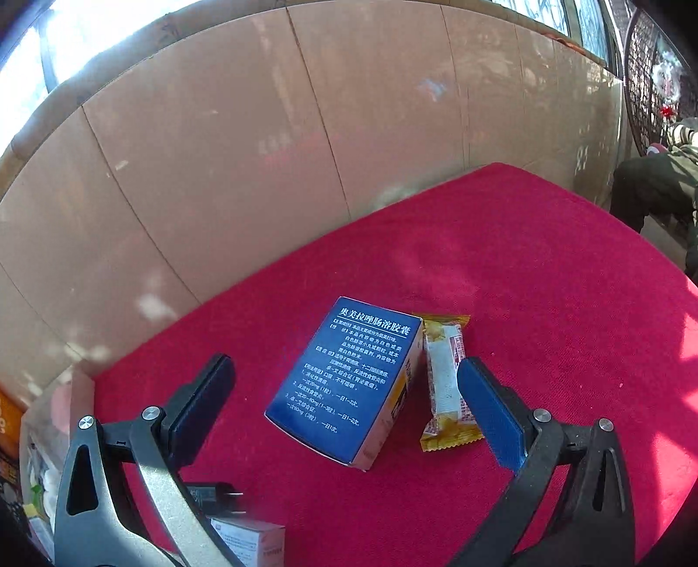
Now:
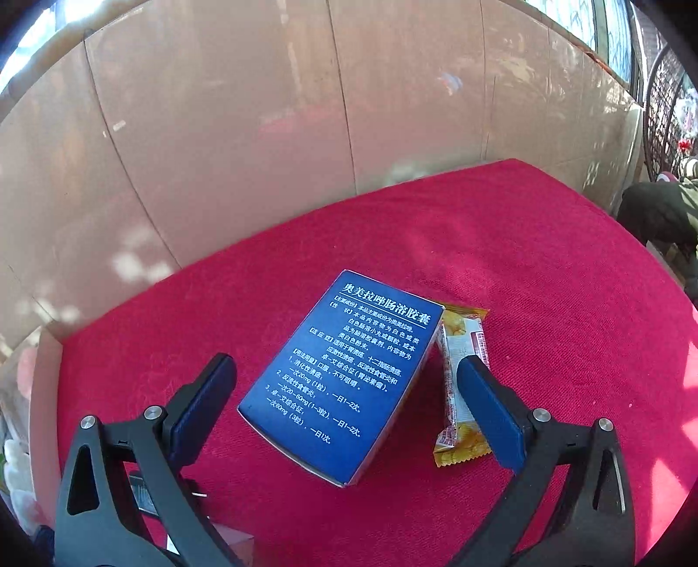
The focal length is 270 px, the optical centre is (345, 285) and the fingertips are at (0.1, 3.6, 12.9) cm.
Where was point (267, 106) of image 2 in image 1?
[258, 139]
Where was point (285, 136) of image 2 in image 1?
[278, 168]
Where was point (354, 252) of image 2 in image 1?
[350, 276]
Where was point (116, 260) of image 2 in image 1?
[137, 299]
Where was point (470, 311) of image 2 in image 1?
[452, 318]
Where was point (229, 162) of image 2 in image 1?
[230, 197]
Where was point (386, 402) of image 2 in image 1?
[377, 398]
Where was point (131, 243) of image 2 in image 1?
[149, 282]
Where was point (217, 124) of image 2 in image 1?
[215, 163]
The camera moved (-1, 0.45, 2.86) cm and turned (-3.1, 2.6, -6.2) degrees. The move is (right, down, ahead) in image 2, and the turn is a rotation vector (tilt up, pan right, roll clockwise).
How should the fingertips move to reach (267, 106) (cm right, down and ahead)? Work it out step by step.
Match in image 1: (258, 139)
Lens distortion: too large to triangulate
Estimated depth ≈ 17.3 cm
Right of the camera ≈ -6.2 cm
Down from the camera ≈ -14.3 cm
From the fingertips = (right, down, depth) − fingertips = (-6.2, -14.3, 17.3) − (0.1, 3.6, 12.9) = (-6.3, -17.9, 4.4) cm
Between the fingers? no
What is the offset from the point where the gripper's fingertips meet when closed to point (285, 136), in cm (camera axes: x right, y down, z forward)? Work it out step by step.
Match in image 1: (278, 168)
Lens distortion: too large to triangulate
Estimated depth ≈ 19.7 cm
Right of the camera ≈ -5.0 cm
Down from the camera ≈ -12.5 cm
From the fingertips = (right, down, depth) − fingertips = (-5.0, -12.5, 19.7) − (0.1, 3.6, 12.9) = (-5.1, -16.1, 6.8) cm
Between the fingers? no
